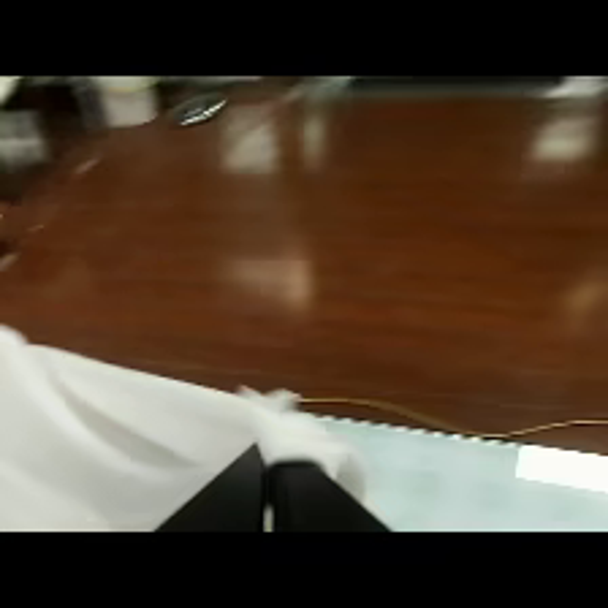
[request] Need to know the nearer one: the surface at (x=223, y=479) or the surface at (x=226, y=514).
[reply] The surface at (x=226, y=514) sits closer.
[request] How far from the camera would you say the surface at (x=256, y=465) is?
[reply] Depth: 173 millimetres.
[request] I'd like the distance from the camera to the surface at (x=316, y=514).
[reply] That's 139 millimetres.
[request] So how far is the surface at (x=242, y=476) from the surface at (x=340, y=500)?
[reply] About 28 millimetres apart.
[request] Find the distance between the surface at (x=245, y=484) and the camera.
[reply] It's about 157 millimetres away.
[request] how far is it the surface at (x=245, y=484) to the surface at (x=226, y=514)
[reply] Around 19 millimetres, point to point.
[request] Depth of the surface at (x=242, y=476) from the viewer?
[reply] Roughly 163 millimetres.
[request] distance from camera to the surface at (x=340, y=500)?
[reply] The camera is 149 millimetres from the surface at (x=340, y=500).
